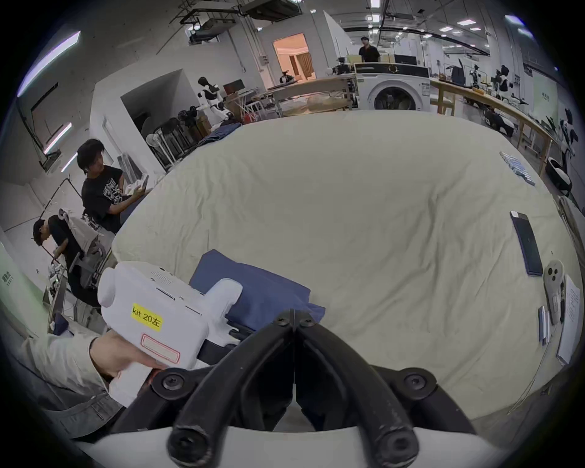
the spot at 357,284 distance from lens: 10 inches.
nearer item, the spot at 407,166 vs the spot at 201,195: The spot at 407,166.
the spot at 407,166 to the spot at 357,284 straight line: 14 inches.
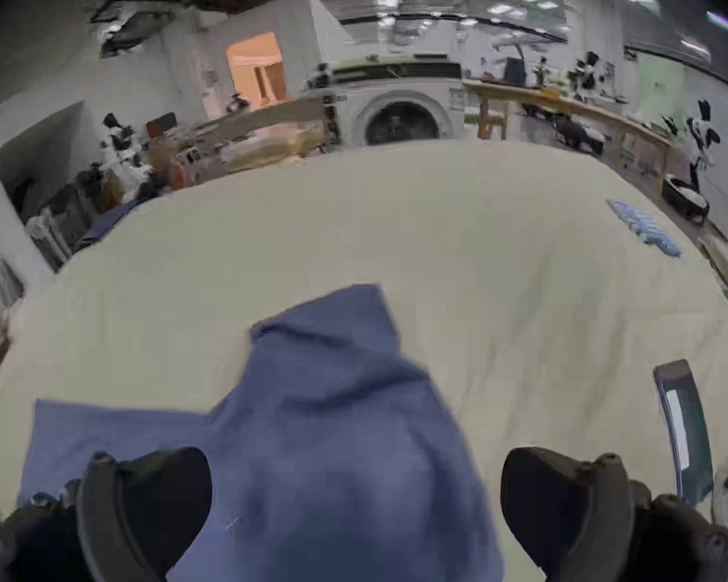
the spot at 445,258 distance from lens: 12 inches.
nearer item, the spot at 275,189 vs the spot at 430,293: The spot at 430,293.
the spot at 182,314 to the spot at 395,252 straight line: 12 inches.
